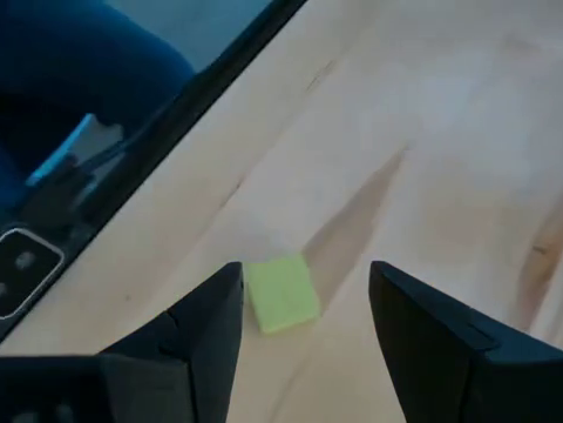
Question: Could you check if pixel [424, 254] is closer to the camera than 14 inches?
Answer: Yes

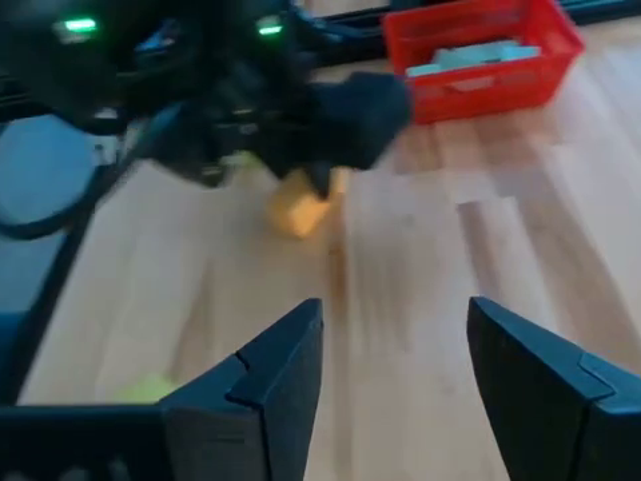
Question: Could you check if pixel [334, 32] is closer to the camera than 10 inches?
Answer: No

